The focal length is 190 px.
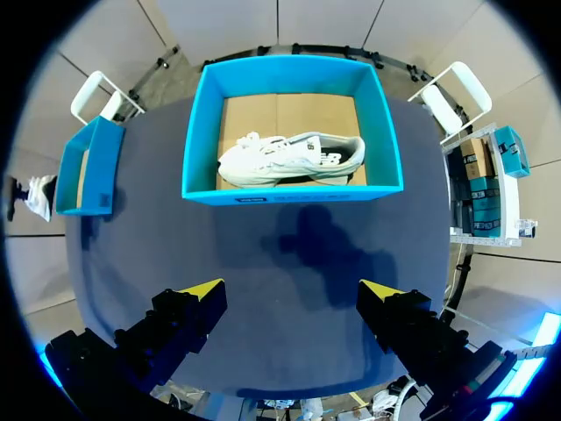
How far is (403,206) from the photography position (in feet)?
1.369

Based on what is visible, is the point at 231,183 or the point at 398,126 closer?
the point at 231,183

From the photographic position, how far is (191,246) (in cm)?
39.4

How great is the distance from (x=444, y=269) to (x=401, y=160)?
37.2 centimetres

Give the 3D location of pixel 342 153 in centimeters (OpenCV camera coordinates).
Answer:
(10.4, -12.9, 36.1)

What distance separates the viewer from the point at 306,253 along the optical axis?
40.3 cm

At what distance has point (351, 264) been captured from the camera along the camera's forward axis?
406mm

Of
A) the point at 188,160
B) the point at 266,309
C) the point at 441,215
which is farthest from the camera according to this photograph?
the point at 441,215

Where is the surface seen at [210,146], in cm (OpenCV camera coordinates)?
(-18.0, -15.2, 36.0)

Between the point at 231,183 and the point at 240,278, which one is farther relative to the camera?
the point at 240,278

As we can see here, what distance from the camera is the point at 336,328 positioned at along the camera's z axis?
398 mm

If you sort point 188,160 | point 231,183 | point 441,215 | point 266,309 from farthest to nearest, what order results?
point 441,215 > point 266,309 > point 231,183 > point 188,160

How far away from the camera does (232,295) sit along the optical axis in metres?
0.393

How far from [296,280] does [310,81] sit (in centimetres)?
47.8

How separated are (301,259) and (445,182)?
0.507m

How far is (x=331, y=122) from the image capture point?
41.4 cm

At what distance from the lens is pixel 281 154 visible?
304 millimetres

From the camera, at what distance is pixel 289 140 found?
31.1cm

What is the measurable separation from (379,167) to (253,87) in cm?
35.9

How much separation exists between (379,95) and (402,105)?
248mm

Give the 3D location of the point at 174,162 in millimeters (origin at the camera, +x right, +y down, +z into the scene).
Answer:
(-309, -139, 400)

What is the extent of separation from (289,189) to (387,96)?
481mm

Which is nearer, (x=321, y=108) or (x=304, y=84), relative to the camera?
(x=304, y=84)
